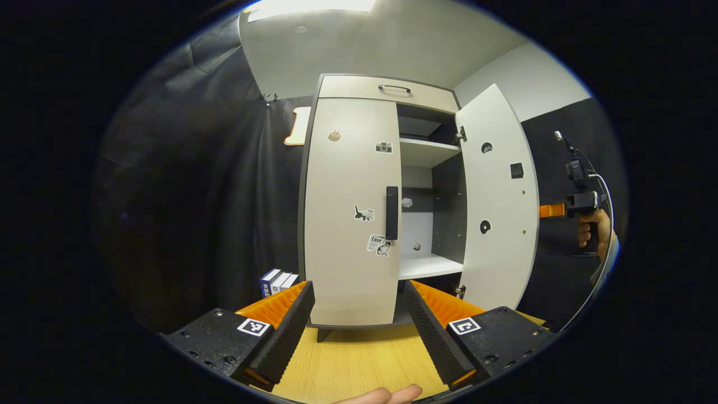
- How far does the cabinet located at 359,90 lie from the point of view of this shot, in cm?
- The depth is 47.0 cm.
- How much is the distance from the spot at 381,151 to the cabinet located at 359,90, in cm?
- It's about 26.8 cm.
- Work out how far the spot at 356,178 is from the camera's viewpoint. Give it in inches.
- I'd estimate 17.4 in.
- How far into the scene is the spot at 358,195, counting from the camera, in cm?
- 44.0 cm or so.
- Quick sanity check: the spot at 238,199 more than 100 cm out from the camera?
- No
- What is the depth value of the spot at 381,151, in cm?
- It's about 45.3 cm away.
